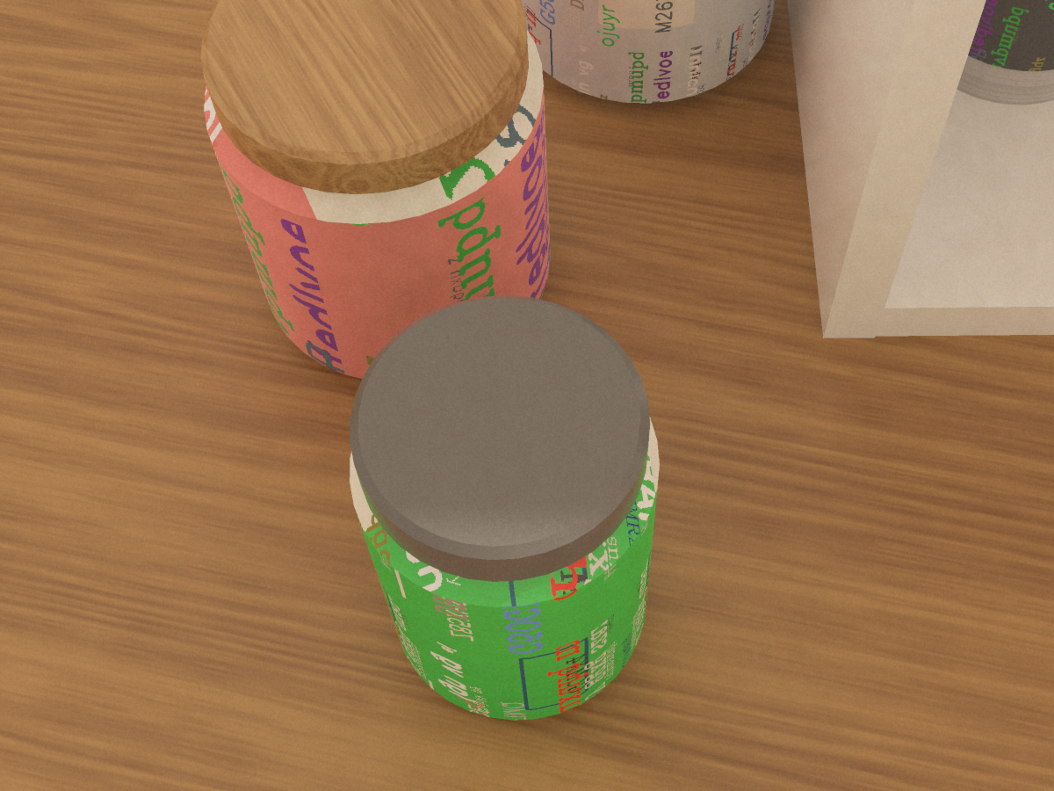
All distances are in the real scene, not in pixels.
What's the as-the-crow-flies distance from pixel <794, 47> to pixel <384, 608>?
=> The straight-line distance between pixel <794, 47> and pixel <384, 608> is 23.0 cm.
i need the depth for the jar at <379, 160>
=> The jar at <379, 160> has a depth from the camera of 32.4 cm.
depth of pixel <351, 340> relative to pixel <907, 72>, how much more
=> In this image, pixel <351, 340> is behind pixel <907, 72> by roughly 7.1 cm.
In the actual world, pixel <15, 787> is how far from the jar at <379, 160>?
=> The segment joining pixel <15, 787> and the jar at <379, 160> has a length of 18.3 cm.
Please tell me whether pixel <384, 608> or pixel <794, 47> is farther from the camera.
=> Of pixel <384, 608> and pixel <794, 47>, the more remote from the camera is pixel <794, 47>.
How far is pixel <15, 787> from where the picture was taken?
=> In camera coordinates, pixel <15, 787> has a depth of 35.6 cm.
how far away is pixel <564, 47> from the camera in this shot
=> The estimated depth of pixel <564, 47> from the camera is 44.2 cm.
